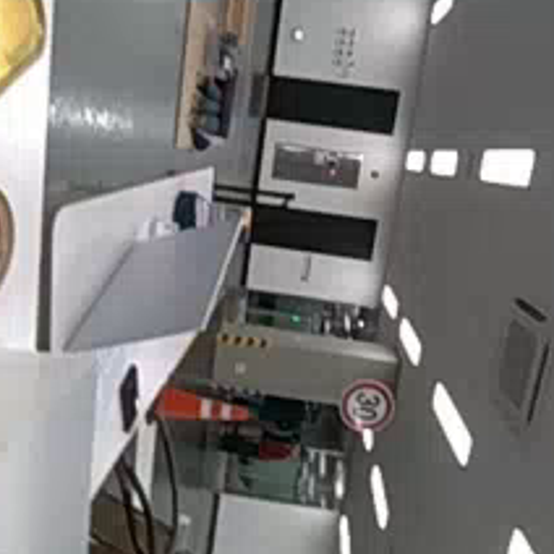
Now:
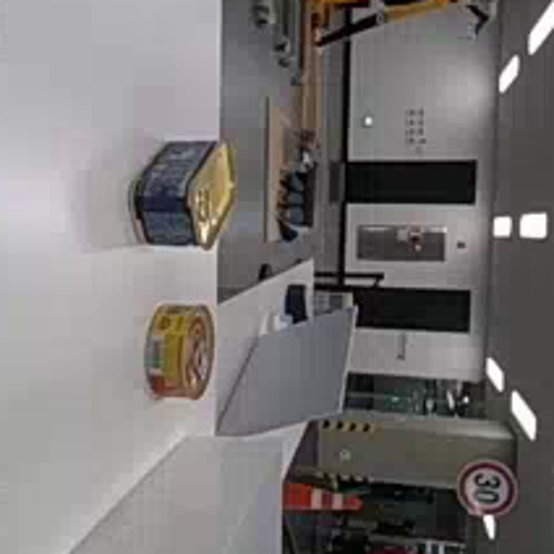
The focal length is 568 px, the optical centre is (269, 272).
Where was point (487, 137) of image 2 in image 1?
[413, 68]
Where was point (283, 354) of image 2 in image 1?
[157, 262]
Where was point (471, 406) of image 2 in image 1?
[365, 330]
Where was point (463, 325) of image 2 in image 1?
[367, 252]
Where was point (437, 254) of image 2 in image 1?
[351, 181]
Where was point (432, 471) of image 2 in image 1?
[320, 388]
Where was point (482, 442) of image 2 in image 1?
[369, 364]
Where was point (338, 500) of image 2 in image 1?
[226, 410]
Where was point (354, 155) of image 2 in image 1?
[279, 69]
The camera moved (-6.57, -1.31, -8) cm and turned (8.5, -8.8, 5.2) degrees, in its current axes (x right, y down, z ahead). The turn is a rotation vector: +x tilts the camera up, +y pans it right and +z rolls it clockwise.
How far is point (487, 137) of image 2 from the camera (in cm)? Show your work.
Match in image 1: (413, 68)
Lens distortion: small
Corrected for the turn = (413, 68) rotated by (-8.5, 8.8, -5.2) degrees = (486, 135)
Shift in y = 135 - 137 = -2 px, too small to triangulate
Estimated depth: about 1084.0 cm
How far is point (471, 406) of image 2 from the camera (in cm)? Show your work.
Match in image 1: (365, 330)
Lens distortion: small
Corrected for the turn = (365, 330) rotated by (-8.5, 8.8, -5.2) degrees = (471, 408)
Shift in y = 408 - 406 = 2 px, too small to triangulate
Estimated depth: about 1118.3 cm
